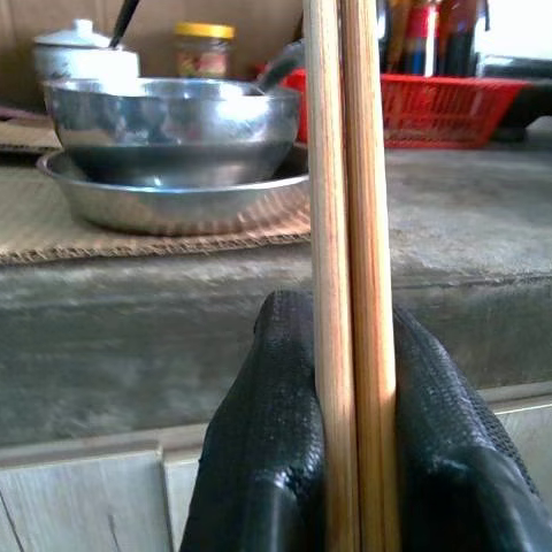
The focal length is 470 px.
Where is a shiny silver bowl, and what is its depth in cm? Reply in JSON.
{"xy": [173, 132], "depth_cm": 23.0}
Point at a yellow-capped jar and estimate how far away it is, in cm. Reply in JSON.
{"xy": [201, 43], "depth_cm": 57.9}
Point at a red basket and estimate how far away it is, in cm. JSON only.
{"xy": [428, 112], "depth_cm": 55.6}
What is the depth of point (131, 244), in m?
0.222
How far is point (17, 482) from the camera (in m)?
0.230
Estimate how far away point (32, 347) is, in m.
0.197
